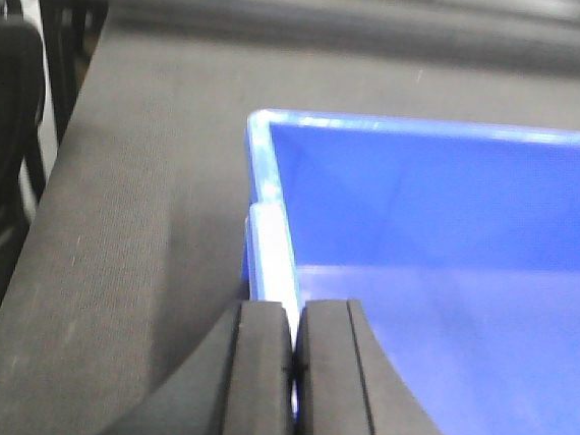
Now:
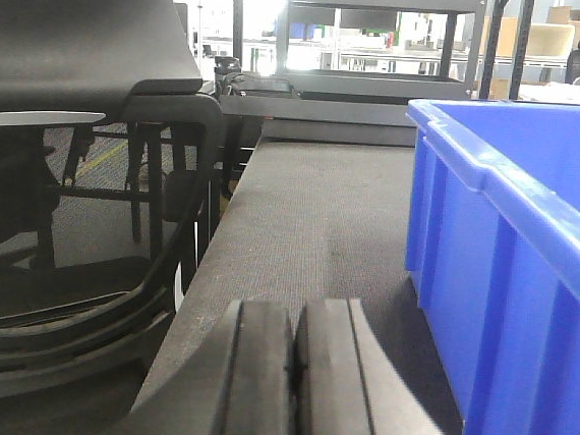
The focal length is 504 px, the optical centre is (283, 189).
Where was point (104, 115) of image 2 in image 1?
out of view
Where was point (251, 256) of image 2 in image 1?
[80, 251]
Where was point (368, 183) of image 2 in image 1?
[226, 112]
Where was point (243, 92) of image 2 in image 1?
out of view
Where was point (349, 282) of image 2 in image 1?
[184, 288]
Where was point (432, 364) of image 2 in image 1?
hidden
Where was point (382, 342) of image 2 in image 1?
hidden
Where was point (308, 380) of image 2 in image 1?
on the gripper
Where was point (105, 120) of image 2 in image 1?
out of view
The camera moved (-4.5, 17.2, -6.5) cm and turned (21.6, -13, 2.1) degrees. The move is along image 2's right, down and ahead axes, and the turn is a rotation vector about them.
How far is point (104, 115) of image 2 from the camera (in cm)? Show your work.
Same point in image 1: out of view, so can't triangulate
Depth ≈ 63.2 cm
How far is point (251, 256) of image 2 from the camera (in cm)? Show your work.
Same point in image 1: (80, 251)
Lens distortion: small
Without the rotation = (80, 251) rotated by (-21.6, 13, -2.1) degrees = (194, 459)
Shift in y = 459 - 256 = 203 px
Pixels from centre = 459 - 189 = 270 px
Depth = (focal length * move down - pixels from centre * move ahead) / shift = (504 * 17.2 - 270 * (-6.5)) / 203 = (8668.8 - (-1755)) / 203 = 10423.8 / 203 = 51.3 cm
